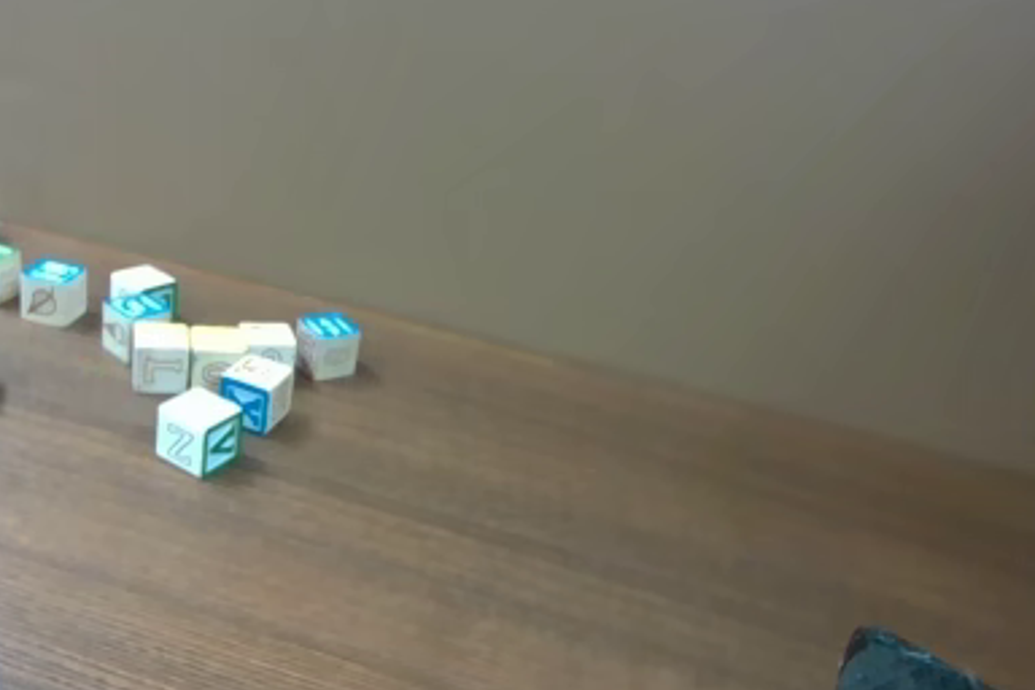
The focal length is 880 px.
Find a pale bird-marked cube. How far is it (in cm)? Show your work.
Position in the image: (198, 427)
Opposite edges: (199, 389), (199, 475)
Apparent size = 475 − 389 = 86 px
Actual size ≈ 4.3 cm
Distance = focal length × actual size ÷ apparent size = 880 × 4.3 ÷ 86 = 44.0 cm
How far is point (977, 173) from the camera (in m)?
0.539
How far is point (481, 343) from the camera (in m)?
0.637
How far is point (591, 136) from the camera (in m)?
0.577
